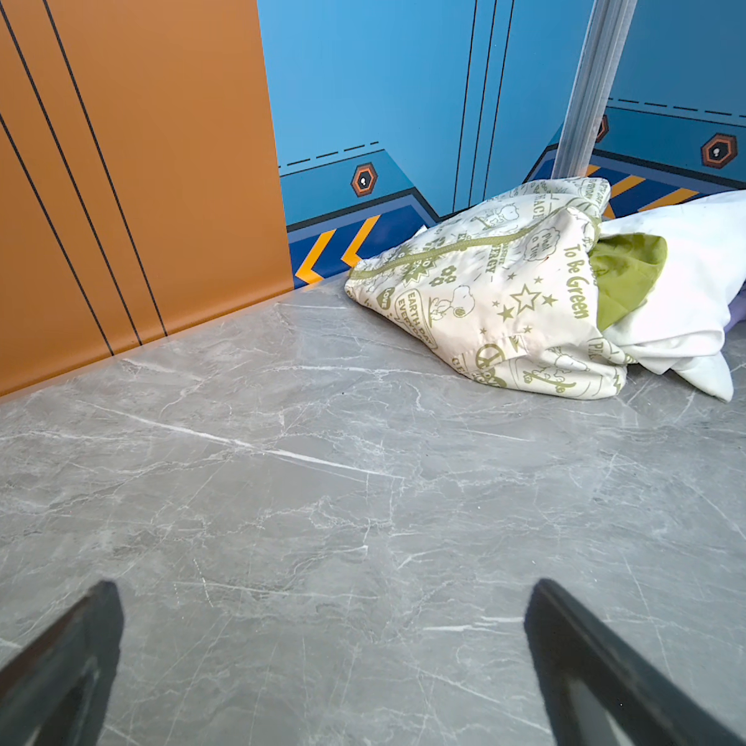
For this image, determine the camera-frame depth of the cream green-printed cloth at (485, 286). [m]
Around 0.425 metres.
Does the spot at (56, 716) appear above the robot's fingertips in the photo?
No.
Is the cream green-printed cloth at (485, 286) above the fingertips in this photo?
Yes.
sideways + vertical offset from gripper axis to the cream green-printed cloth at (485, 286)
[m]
The gripper should go 0.161 metres to the right and 0.033 metres down.
